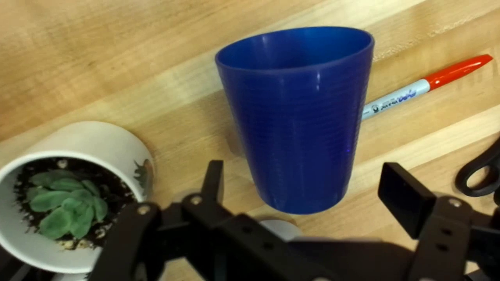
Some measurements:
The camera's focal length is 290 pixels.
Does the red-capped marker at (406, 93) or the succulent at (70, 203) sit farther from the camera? red-capped marker
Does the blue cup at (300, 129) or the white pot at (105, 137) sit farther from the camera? white pot
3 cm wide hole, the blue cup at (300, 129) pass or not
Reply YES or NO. NO.
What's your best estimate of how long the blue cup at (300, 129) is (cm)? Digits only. 10.9
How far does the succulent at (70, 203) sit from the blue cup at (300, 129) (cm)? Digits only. 13.5
